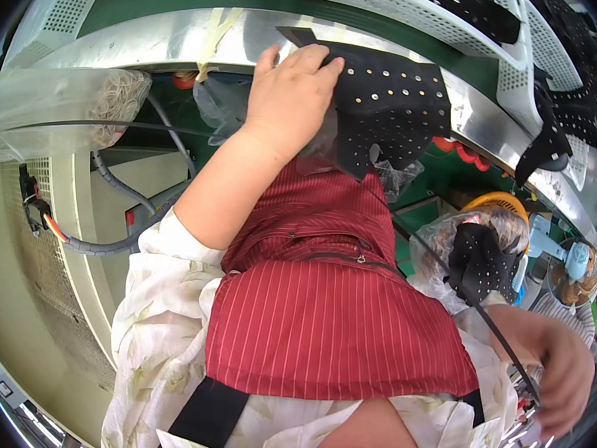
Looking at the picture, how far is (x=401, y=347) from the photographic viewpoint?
15.5 cm

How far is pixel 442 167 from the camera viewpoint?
0.925 metres

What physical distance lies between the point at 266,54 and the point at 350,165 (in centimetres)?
27.8

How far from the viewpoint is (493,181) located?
0.942 metres

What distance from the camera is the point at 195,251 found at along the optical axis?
8.47 inches

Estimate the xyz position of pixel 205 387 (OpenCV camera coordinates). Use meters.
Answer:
(-0.067, 0.117, 0.126)

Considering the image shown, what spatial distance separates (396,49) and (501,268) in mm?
518

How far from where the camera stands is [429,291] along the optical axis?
471 millimetres

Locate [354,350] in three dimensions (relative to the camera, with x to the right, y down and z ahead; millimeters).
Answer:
(42, 96, 152)

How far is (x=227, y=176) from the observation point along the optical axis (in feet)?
0.678

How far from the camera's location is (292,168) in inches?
20.38

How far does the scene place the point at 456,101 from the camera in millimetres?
241

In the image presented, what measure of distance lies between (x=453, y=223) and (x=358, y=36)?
46.2cm

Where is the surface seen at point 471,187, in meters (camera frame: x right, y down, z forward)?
(0.846, -0.180, 0.889)

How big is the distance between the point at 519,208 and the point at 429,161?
551 mm

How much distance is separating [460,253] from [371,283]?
43.9 centimetres

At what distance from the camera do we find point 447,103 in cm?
21.5

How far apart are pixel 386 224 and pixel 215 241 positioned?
39.5 centimetres
